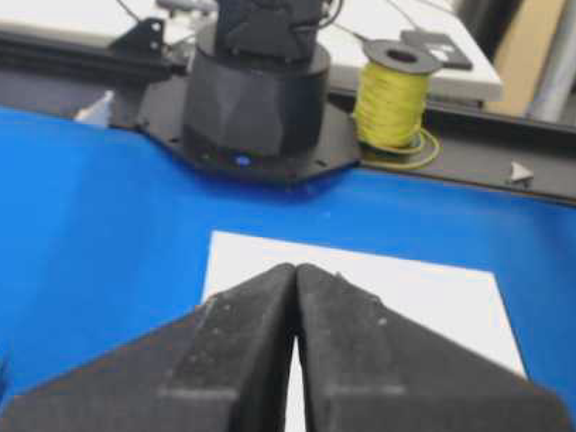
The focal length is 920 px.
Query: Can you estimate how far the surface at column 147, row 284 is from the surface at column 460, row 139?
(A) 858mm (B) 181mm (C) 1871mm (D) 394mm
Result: (D) 394mm
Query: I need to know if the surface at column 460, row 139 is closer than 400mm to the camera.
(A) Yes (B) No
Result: (B) No
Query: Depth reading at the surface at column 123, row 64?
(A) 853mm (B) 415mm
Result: (A) 853mm
